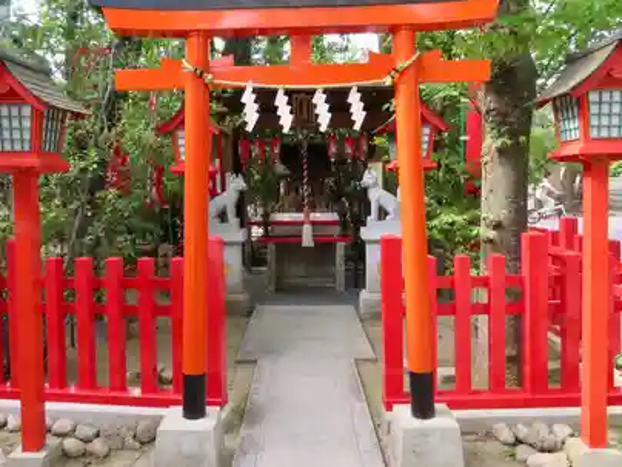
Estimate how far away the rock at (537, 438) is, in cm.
423.0
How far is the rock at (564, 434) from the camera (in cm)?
425.0
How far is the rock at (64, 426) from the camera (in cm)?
441.0
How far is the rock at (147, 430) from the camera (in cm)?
444.5
